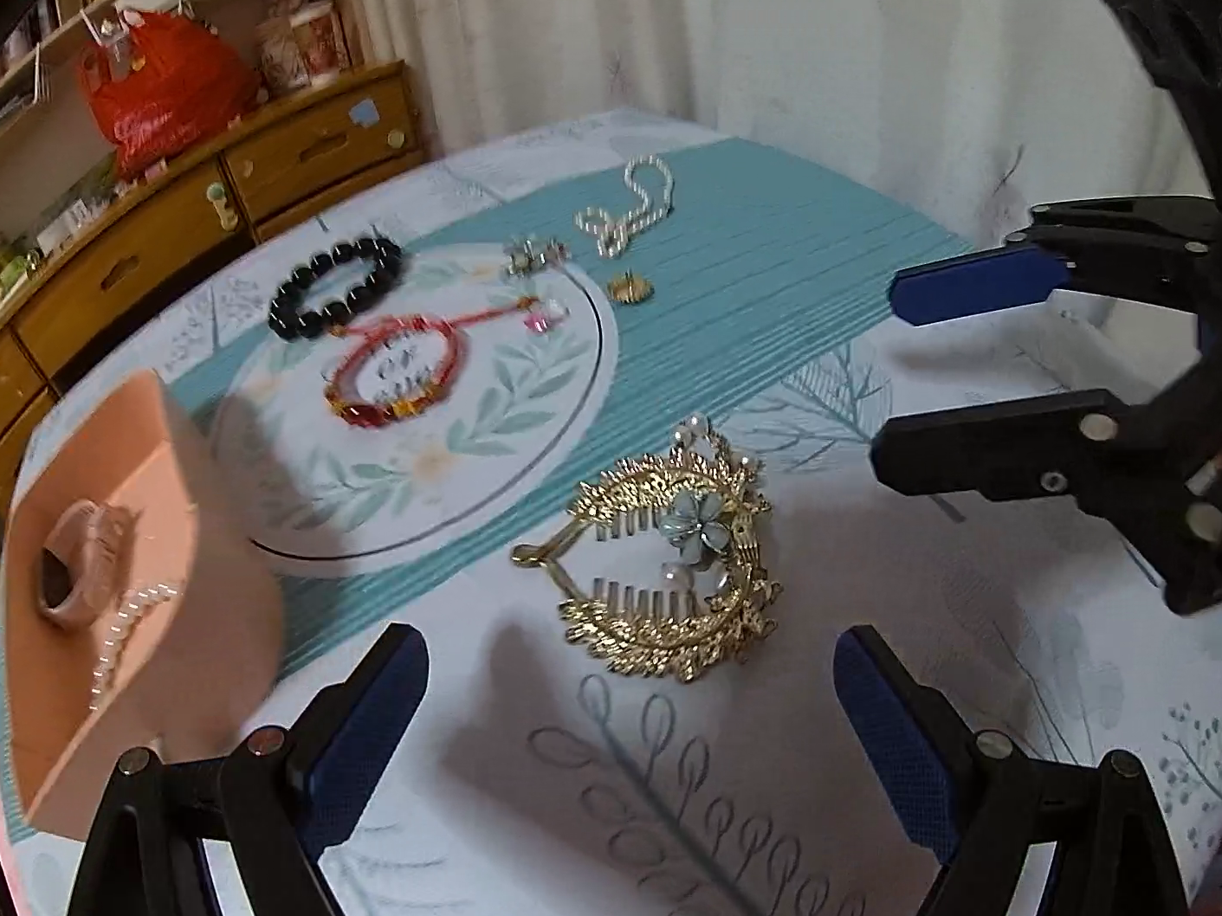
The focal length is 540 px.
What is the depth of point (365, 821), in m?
0.111
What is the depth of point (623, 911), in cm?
9.9
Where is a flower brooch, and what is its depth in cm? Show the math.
Location: (697, 490)
Endpoints: (566, 635), (764, 499)
Size in pixels = sqrt((764 - 566)^2 + (635 - 499)^2) = 240 px
Physical size: about 7.0 cm
Depth = focal length * physical size / size in pixels = 540 * 7.0 / 240 = 15.8 cm
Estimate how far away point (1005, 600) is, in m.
0.137
